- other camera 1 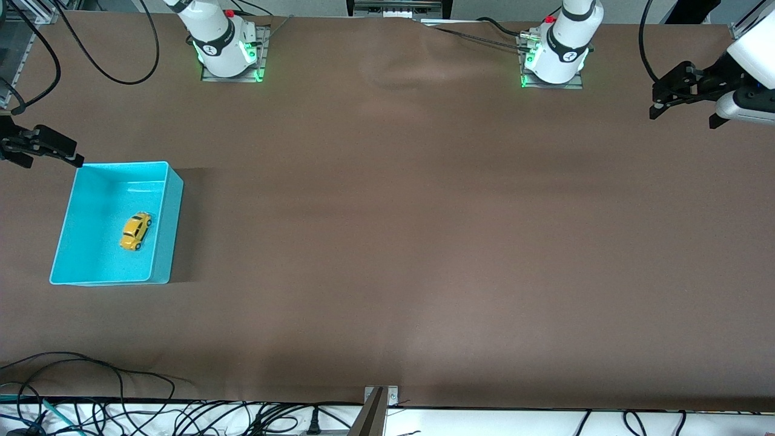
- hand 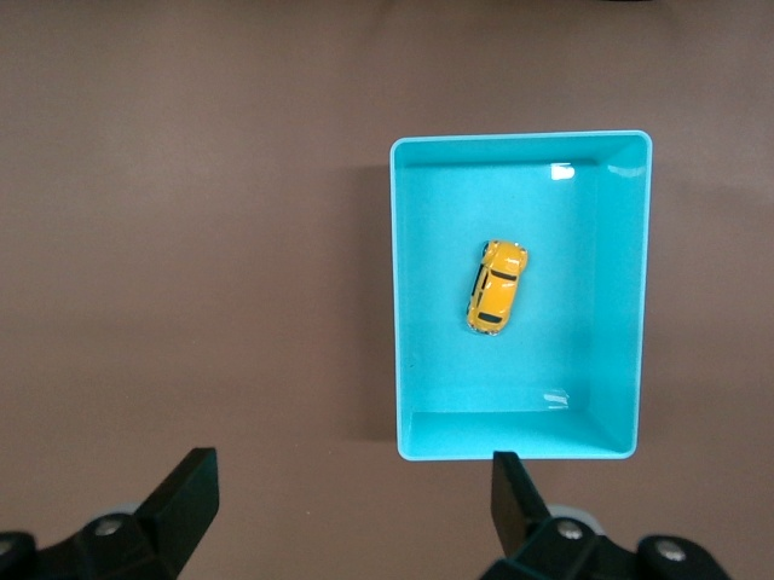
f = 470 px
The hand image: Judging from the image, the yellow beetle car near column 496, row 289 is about 4.2 inches long.
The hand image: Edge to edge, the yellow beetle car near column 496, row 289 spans 1.7 inches.
